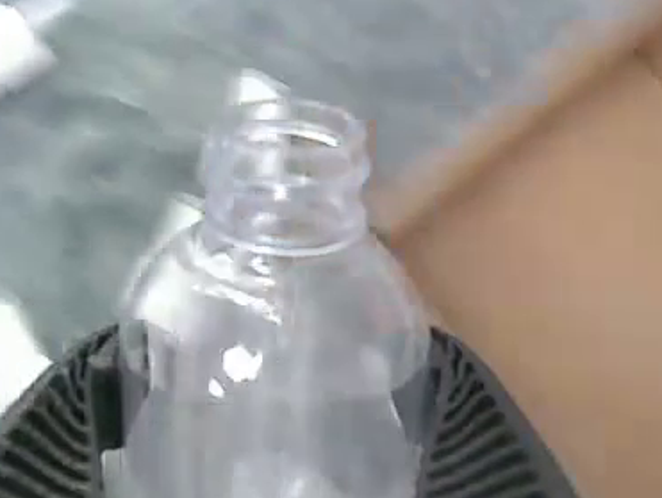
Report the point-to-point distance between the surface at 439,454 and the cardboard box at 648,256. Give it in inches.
Best guess: 11.1 in.
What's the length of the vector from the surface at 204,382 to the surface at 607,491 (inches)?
It's about 10.3 in.
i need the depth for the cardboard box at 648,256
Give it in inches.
Around 14.0 in.
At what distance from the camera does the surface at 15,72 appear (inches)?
About 11.9 in.
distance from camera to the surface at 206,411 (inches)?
Somewhere near 4.6 in.
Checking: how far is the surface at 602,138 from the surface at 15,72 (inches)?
roughly 9.9 in
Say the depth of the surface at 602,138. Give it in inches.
It's roughly 14.3 in from the lens.
